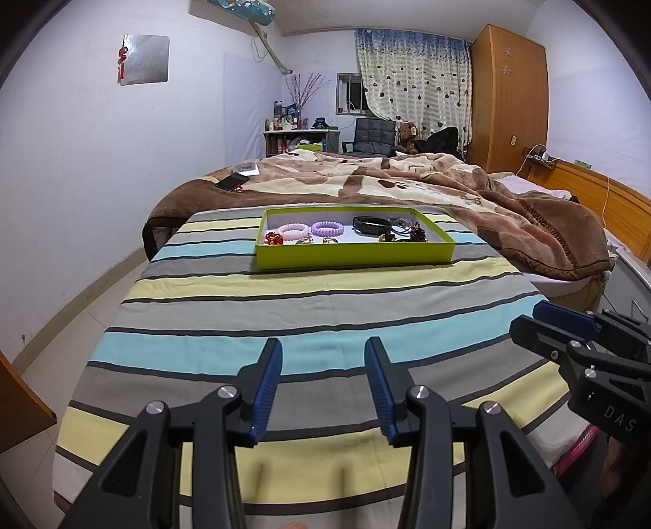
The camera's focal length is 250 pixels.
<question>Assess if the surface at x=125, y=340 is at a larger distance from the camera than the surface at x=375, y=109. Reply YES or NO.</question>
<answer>NO.</answer>
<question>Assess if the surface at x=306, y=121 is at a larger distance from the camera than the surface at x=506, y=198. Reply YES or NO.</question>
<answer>YES.</answer>
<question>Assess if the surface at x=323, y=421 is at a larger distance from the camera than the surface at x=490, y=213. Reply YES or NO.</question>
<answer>NO.</answer>
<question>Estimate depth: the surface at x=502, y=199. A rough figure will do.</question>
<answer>35 inches.</answer>
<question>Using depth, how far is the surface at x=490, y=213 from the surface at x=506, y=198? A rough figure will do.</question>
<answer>11 inches.</answer>
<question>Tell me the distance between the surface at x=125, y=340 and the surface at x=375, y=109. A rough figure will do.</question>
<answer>111 inches.</answer>
